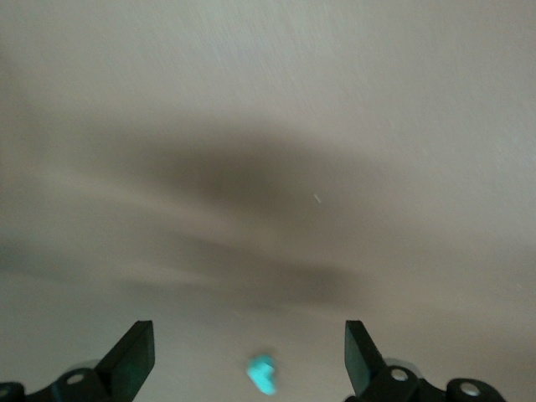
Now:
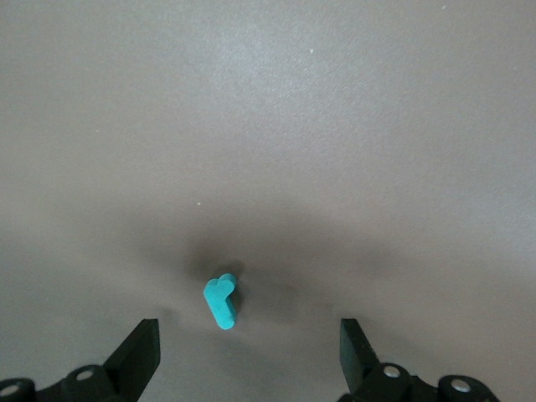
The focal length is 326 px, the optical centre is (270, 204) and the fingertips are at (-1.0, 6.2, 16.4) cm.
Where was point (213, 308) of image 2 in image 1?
[257, 382]
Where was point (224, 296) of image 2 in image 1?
[266, 375]
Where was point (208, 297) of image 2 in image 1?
[255, 378]
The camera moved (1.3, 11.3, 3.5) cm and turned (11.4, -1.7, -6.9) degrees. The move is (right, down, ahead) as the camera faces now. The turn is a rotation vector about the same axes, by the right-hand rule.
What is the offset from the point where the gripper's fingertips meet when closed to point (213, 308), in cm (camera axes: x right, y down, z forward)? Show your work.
Match in image 1: (257, 382)
Lens distortion: small
Without the rotation = (257, 382) rotated by (-11.4, 1.7, 6.9) degrees = (237, 474)
Shift in y = 474 - 308 = 166 px
Pixels from centre = 474 - 204 = 270 px
Depth = (focal length * move down - pixels from centre * move ahead) / shift = (326 * 11.3 - 270 * 3.5) / 166 = (3683.8 - 945) / 166 = 2738.8 / 166 = 16.5 cm
Right of the camera = (x - centre x) * depth / focal length = (213 - 270) * 16.5 / 326 = -2.9 cm
Down from the camera = (y - centre y) * depth / focal length = (308 - 204) * 16.5 / 326 = 5.3 cm
From the fingertips = (right, down, depth) - fingertips = (-2.9, 5.3, 16.5) - (-1.0, 6.2, 16.4) = (-1.9, -0.9, 0.1) cm
Between the fingers? yes
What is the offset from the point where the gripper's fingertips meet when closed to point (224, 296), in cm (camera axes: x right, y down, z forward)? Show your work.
Match in image 1: (266, 375)
Lens distortion: small
Without the rotation = (266, 375) rotated by (-11.4, 1.7, 6.9) degrees = (248, 467)
Shift in y = 467 - 296 = 171 px
Pixels from centre = 467 - 204 = 263 px
Depth = (focal length * move down - pixels from centre * move ahead) / shift = (326 * 11.3 - 263 * 3.5) / 171 = (3683.8 - 920.5) / 171 = 2763.3 / 171 = 16.2 cm
Right of the camera = (x - centre x) * depth / focal length = (224 - 270) * 16.2 / 326 = -2.3 cm
Down from the camera = (y - centre y) * depth / focal length = (296 - 204) * 16.2 / 326 = 4.6 cm
From the fingertips = (right, down, depth) - fingertips = (-2.3, 4.6, 16.2) - (-1.0, 6.2, 16.4) = (-1.3, -1.6, -0.2) cm
Between the fingers? maybe
